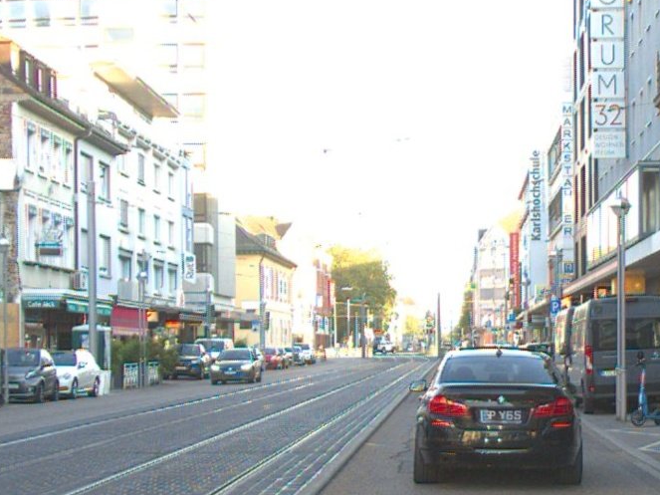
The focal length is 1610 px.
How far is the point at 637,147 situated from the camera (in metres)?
58.1

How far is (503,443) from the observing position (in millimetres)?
16521

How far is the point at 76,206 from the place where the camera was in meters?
70.3

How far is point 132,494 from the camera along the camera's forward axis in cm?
1625

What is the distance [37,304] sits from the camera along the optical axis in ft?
203

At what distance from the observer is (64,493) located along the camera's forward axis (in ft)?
54.9
